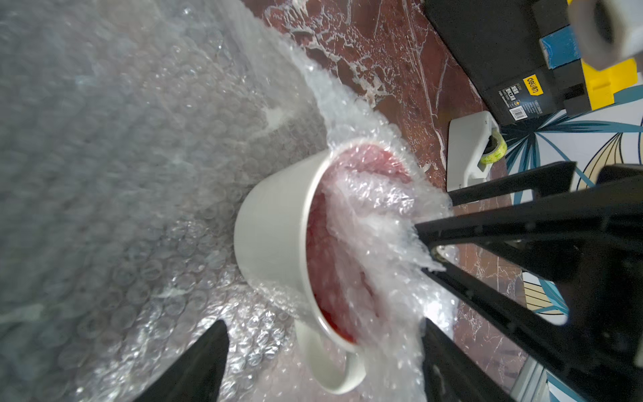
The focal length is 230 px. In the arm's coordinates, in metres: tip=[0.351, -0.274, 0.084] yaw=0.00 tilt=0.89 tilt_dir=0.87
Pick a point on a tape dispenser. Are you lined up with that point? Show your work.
Tape dispenser: at (468, 149)
Where the gripper would land if lowered vertically: (258, 297)
Error right in the image ≈ 0.280 m
Error up in the image ≈ 0.150 m
Image right, in the arm's axes = (cos(yaw), sin(yaw)) = (cos(0.00), sin(0.00)) = (1.000, 0.000)
Image up, in the arm's axes = (-sin(yaw), cos(yaw)) = (0.000, 1.000)
Move = error right × image right + error up × image up = 0.280 × (1.000, 0.000) + 0.150 × (0.000, 1.000) = (0.280, 0.150) m
Target = tip + move = (0.351, -0.274) + (0.280, 0.150) = (0.631, -0.124) m
Distance to move = √(0.280² + 0.150²) = 0.318 m
Lined up (within 0.02 m)? 0.318 ≥ 0.02, so no
